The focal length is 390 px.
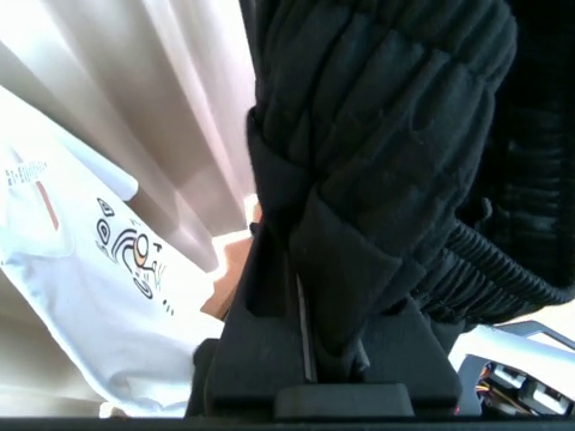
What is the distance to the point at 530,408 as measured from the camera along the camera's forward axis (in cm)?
94.0

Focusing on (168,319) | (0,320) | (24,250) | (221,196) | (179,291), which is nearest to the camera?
(24,250)

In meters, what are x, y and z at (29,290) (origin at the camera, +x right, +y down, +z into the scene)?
(-0.175, 0.051, 0.261)

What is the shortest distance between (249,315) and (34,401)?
0.958 metres

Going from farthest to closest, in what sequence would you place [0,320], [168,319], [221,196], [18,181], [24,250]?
[221,196] > [0,320] > [168,319] > [18,181] > [24,250]

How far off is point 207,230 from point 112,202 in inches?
29.21

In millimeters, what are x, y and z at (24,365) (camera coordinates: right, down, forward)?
(-494, 283, 720)

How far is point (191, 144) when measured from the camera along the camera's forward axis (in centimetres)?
89.2

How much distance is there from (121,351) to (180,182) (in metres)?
0.753

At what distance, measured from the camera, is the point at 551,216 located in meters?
0.184

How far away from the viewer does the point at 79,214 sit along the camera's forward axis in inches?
18.10

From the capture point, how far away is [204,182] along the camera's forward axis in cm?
105.2

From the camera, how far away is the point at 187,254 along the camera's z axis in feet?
3.533

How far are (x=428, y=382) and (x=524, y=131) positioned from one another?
0.156 metres

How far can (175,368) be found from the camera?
14.18 inches

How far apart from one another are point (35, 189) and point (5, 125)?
0.413ft

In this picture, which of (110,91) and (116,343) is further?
(110,91)

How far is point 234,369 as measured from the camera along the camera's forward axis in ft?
0.247

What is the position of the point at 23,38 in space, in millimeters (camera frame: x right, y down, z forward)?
(-322, -216, 468)

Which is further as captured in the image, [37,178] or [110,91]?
[110,91]

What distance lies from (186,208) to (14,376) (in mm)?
538

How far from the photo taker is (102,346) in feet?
0.950

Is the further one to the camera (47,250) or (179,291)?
(179,291)
